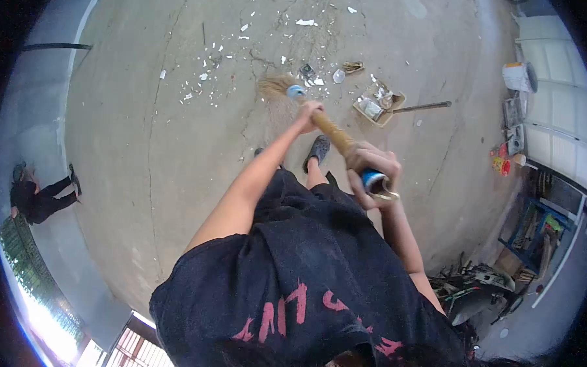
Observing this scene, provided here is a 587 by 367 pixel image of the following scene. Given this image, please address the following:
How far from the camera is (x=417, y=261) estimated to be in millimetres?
293

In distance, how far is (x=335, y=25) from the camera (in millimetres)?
923

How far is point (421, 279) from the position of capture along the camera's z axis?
0.28m

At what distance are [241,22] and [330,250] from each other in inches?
53.74

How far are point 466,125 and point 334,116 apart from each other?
1111 millimetres

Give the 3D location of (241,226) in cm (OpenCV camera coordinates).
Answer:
(-7.1, 5.9, 26.2)

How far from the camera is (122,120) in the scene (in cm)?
113.1

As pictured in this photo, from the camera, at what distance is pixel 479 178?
125.4cm

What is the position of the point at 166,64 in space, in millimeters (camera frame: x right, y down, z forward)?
(-894, -825, 1006)

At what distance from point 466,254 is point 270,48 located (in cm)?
254.2

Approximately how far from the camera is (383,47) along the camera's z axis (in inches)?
37.44

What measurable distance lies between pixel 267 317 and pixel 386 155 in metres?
0.23

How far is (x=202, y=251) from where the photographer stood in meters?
0.16

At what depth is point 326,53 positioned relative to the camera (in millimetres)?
1003

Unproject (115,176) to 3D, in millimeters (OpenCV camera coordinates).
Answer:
(-1638, -62, 1287)

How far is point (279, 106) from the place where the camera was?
112.1 centimetres
